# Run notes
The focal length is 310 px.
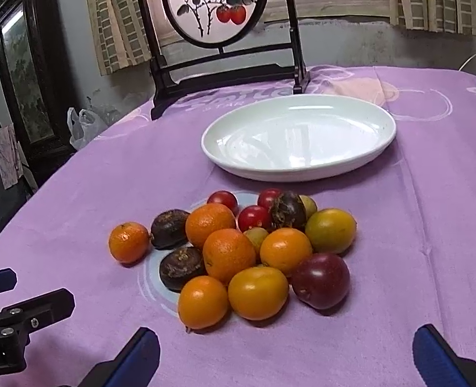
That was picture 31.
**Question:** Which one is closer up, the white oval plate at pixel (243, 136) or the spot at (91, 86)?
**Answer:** white oval plate at pixel (243, 136)

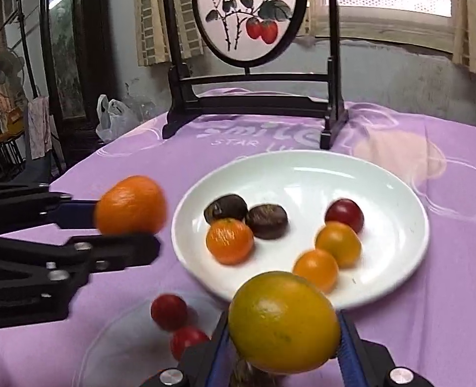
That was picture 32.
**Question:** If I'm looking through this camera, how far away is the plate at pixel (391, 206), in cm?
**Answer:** 30.2

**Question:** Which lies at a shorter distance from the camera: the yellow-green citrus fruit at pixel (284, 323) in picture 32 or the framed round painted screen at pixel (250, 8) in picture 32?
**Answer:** yellow-green citrus fruit

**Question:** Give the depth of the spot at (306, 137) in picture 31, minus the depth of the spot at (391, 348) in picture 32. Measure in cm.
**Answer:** 23.0

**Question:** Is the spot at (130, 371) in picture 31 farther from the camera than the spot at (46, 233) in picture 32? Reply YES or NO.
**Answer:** NO

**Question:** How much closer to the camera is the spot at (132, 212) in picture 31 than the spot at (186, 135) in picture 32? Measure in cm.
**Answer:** 24.5

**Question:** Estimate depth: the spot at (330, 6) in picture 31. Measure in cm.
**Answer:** 101.0

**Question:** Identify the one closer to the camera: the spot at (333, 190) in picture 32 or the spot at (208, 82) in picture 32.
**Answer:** spot at (333, 190) in picture 32

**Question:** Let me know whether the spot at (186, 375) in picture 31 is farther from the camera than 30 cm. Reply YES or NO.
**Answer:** NO

